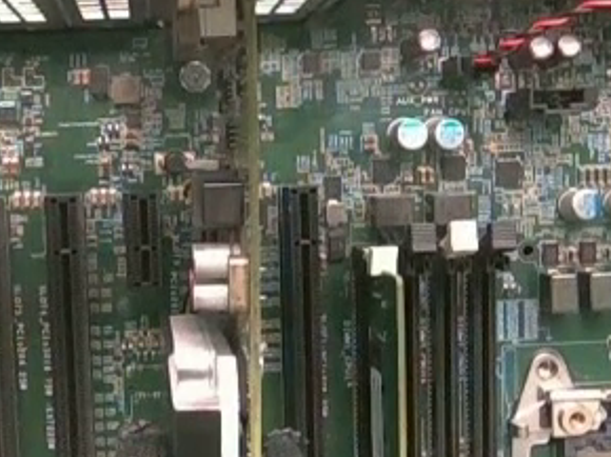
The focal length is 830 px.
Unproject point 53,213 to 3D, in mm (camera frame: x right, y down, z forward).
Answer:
(-66, -4, 210)

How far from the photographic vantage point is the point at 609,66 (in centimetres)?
23.7

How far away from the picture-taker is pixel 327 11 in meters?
0.22

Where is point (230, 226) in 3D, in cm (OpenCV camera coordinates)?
(-1.6, 0.0, 17.2)

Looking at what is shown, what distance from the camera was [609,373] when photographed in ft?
0.80

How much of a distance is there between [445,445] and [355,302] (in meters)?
0.05

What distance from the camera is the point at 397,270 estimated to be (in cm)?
21.5

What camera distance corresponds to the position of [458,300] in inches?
9.13

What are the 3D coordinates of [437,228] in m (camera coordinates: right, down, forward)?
(0.032, 0.000, 0.216)

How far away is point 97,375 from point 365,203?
0.280ft

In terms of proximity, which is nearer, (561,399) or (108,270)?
(108,270)

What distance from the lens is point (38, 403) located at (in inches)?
8.47

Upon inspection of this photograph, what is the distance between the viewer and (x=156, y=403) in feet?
0.73

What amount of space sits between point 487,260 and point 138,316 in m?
0.09

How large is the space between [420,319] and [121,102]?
98 millimetres

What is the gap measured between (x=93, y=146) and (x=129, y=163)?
0.034ft

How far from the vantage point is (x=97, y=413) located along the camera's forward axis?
219mm

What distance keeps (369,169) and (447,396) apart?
65 millimetres

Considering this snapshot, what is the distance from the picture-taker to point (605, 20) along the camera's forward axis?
0.764 ft
